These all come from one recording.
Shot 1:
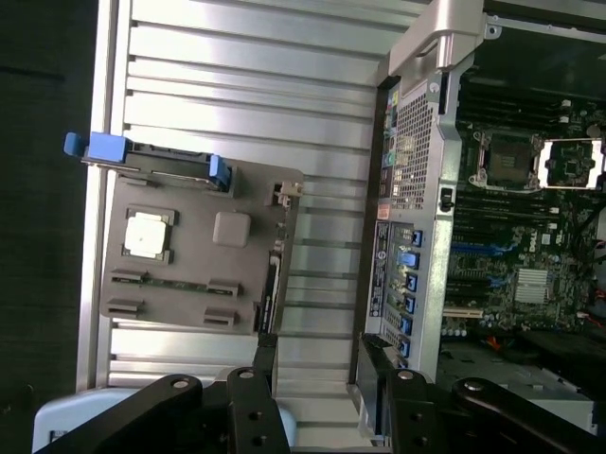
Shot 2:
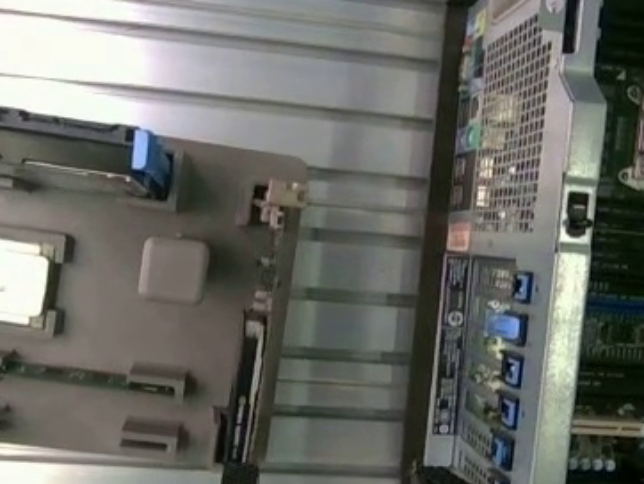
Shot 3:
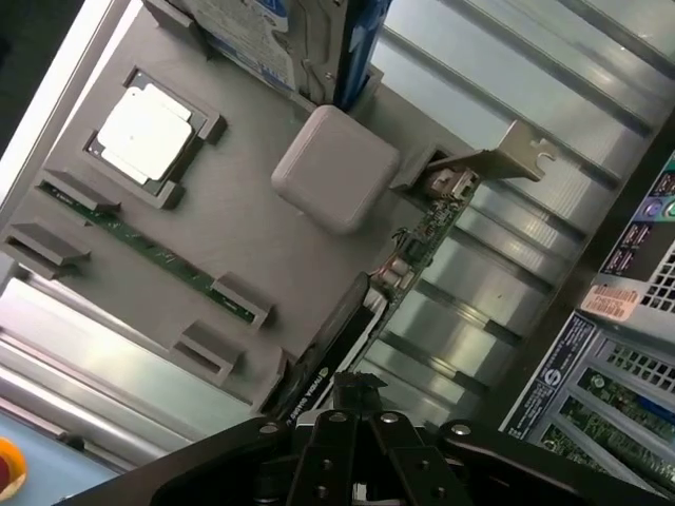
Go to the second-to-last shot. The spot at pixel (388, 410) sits 479mm from the camera.
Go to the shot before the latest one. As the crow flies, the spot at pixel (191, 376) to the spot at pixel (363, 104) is 213mm.
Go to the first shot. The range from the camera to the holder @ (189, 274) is 451mm.
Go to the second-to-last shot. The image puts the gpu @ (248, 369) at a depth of 384mm.
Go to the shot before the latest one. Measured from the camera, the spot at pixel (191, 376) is 453mm away.
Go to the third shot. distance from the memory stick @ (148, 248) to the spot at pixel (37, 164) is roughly 93mm
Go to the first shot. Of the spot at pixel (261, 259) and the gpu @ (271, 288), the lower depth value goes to the gpu @ (271, 288).
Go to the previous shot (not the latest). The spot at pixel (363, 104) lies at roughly 473mm from the camera.
